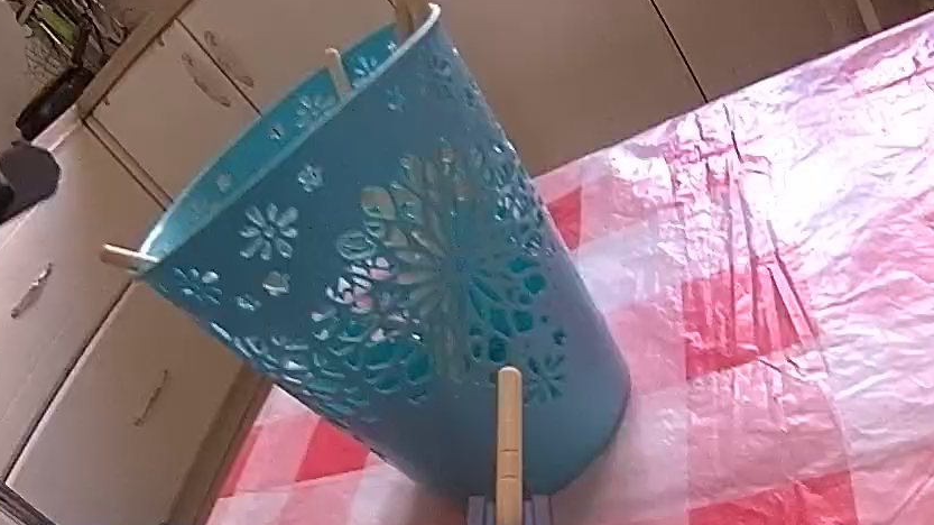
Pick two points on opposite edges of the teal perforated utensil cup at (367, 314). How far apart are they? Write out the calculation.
True span ≈ 10.7 cm
Opposite edges: (261, 372), (547, 217)
Span in the image = √((547 - 261)² + (372 - 217)²) = 325 px
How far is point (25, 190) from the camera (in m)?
0.15
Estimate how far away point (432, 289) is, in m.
0.20
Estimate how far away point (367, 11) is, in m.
1.06
